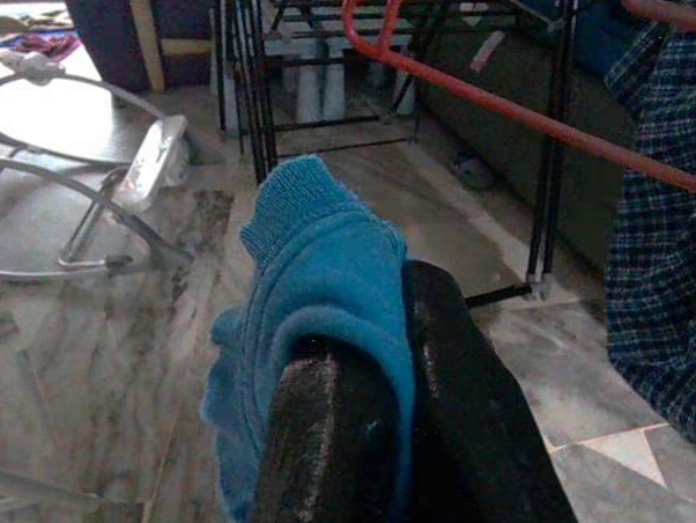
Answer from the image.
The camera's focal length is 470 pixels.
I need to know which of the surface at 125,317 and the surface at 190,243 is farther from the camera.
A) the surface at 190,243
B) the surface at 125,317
A
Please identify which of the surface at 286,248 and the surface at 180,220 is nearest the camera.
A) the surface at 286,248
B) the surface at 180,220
A
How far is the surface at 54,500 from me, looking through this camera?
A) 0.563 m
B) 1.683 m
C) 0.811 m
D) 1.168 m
A
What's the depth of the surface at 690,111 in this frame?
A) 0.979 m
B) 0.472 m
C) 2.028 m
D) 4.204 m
B
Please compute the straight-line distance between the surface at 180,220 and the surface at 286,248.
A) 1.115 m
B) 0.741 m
A
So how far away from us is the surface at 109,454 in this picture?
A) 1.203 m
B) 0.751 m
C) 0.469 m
B
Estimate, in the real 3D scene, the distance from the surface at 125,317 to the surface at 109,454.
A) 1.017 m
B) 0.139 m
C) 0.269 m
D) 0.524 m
C
